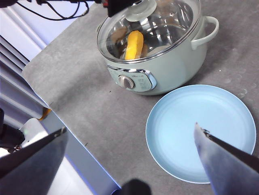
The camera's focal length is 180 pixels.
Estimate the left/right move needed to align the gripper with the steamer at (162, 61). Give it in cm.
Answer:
Right: 5.7 cm
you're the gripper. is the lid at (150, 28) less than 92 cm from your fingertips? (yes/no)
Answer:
Yes
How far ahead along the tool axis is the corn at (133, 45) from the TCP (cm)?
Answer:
Roughly 37.1 cm
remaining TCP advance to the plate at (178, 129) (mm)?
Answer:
Roughly 218 mm
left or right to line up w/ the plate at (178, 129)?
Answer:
Right
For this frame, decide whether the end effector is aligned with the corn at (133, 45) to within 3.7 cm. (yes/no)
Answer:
Yes
